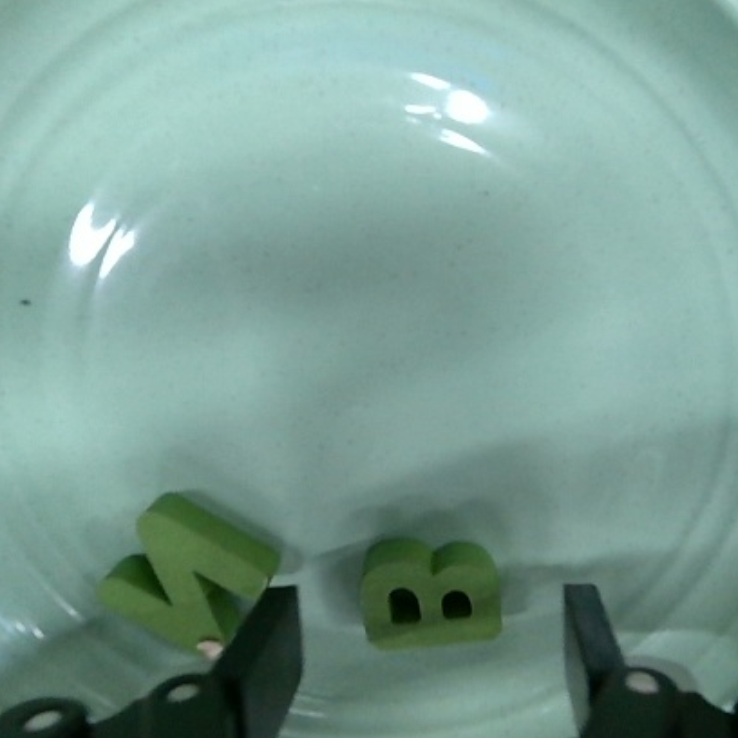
In which direction and by how much should the end effector translate sideways to align with the green M-shaped letter at [183, 567] in millimetres?
Answer:
left by 54
